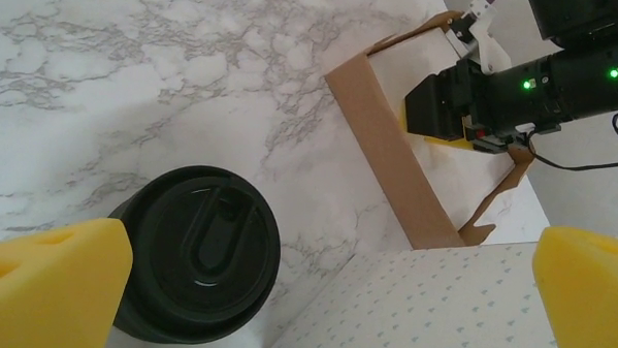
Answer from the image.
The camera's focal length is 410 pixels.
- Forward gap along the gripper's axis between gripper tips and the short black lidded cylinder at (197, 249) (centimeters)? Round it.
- The short black lidded cylinder at (197, 249): 7 centimeters.
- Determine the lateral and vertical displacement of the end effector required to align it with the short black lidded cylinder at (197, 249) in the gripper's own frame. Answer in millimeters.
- Go 66 millimeters left and 79 millimeters down.
